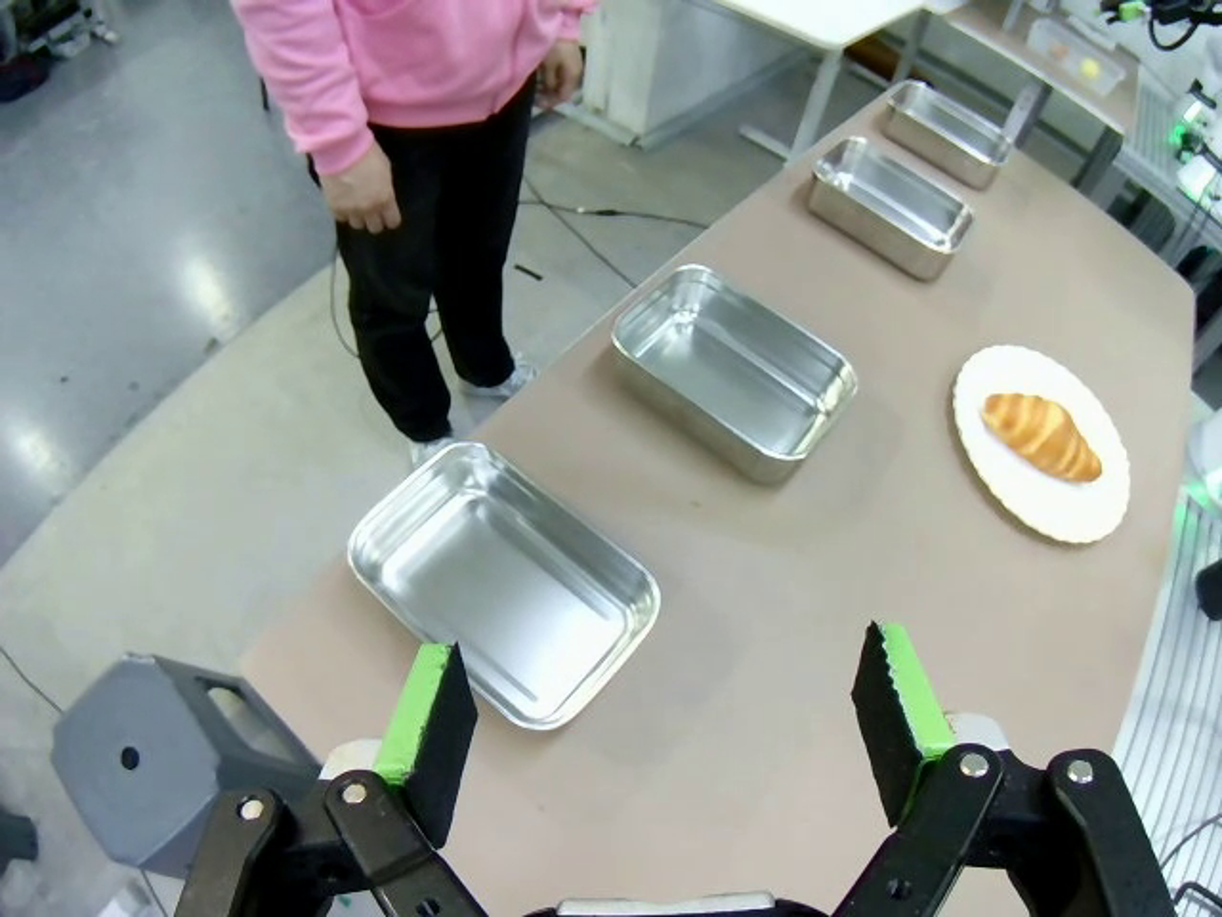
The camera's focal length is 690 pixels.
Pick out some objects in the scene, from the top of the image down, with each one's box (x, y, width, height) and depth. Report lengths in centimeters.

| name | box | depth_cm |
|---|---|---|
| clear plastic container | [1027, 17, 98, 79] | 141.0 |
| metal tray | [882, 80, 130, 109] | 78.5 |
| metal tray | [808, 138, 166, 143] | 74.3 |
| metal tray | [613, 266, 244, 217] | 58.9 |
| white plate | [953, 346, 177, 198] | 55.1 |
| croissant | [981, 394, 121, 89] | 55.6 |
| metal tray | [348, 443, 313, 287] | 47.3 |

